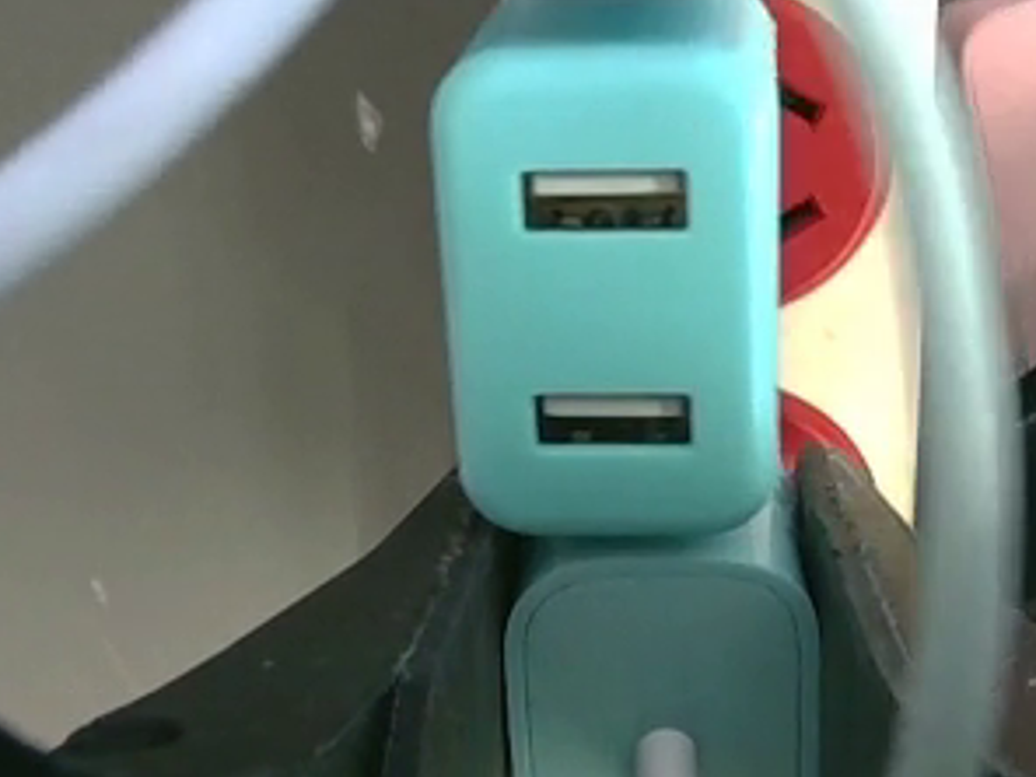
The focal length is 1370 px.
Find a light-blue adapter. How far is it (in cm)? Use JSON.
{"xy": [603, 124], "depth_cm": 10.2}
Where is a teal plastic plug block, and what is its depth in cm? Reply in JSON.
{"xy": [631, 635], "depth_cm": 11.6}
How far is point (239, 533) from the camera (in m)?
0.182
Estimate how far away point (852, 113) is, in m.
0.145
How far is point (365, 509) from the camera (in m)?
0.193
